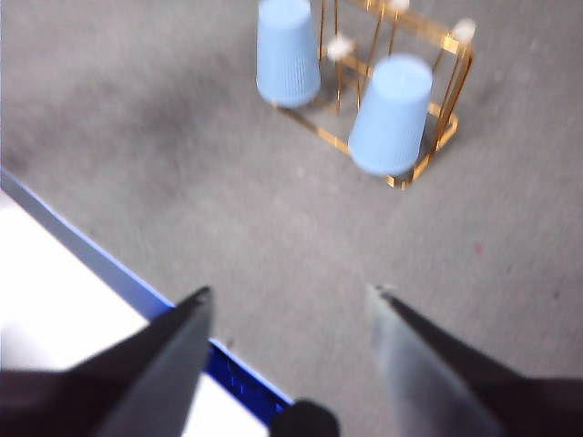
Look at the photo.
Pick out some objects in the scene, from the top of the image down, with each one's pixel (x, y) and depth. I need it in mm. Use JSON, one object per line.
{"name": "light blue cup", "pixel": [288, 73], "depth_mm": 467}
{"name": "light blue cup", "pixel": [384, 138], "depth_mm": 423}
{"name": "white tray with blue rim", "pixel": [66, 299], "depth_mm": 464}

